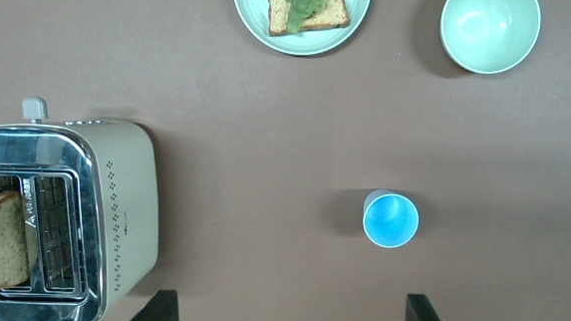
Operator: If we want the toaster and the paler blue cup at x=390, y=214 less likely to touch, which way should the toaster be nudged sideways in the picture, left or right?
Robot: Left
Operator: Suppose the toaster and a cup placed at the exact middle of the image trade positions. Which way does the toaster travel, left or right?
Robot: Right
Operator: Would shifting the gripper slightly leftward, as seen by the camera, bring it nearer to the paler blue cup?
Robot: No
